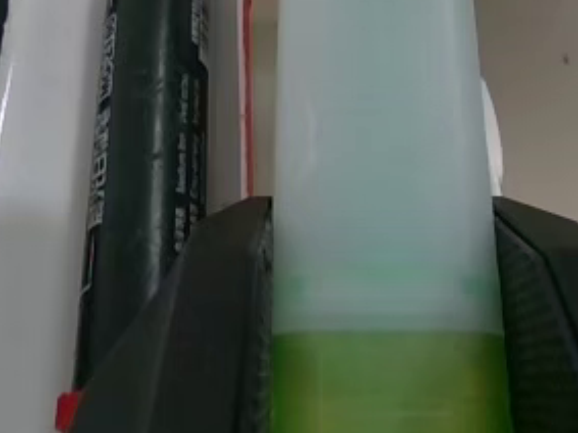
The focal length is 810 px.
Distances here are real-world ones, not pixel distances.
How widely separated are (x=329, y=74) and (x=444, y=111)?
14 millimetres

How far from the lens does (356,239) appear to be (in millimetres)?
86

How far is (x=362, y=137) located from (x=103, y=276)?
46 mm

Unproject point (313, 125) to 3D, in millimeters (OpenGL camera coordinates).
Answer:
(3, 11, -94)

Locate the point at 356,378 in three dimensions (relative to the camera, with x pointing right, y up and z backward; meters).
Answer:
(0.007, -0.016, -0.081)

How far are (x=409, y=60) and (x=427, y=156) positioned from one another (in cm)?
1.4

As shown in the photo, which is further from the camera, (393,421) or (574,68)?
(574,68)

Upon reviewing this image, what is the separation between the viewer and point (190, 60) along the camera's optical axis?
13.4 centimetres

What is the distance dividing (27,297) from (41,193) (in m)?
0.02

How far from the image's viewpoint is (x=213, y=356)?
6.6cm

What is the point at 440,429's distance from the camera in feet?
0.26

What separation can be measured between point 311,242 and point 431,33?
1.25 inches

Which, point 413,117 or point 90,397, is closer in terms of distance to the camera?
point 90,397

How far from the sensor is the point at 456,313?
8.3 cm

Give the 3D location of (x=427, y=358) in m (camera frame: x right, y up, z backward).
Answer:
(0.014, -0.014, -0.081)

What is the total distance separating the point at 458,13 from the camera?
4.01 inches

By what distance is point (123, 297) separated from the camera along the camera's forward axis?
4.49 inches

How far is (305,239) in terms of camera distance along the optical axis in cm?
8.7

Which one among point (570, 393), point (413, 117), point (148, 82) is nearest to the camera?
point (570, 393)

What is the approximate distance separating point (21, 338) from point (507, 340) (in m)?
0.07

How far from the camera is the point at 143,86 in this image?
128mm

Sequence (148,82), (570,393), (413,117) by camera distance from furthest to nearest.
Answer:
(148,82) > (413,117) > (570,393)
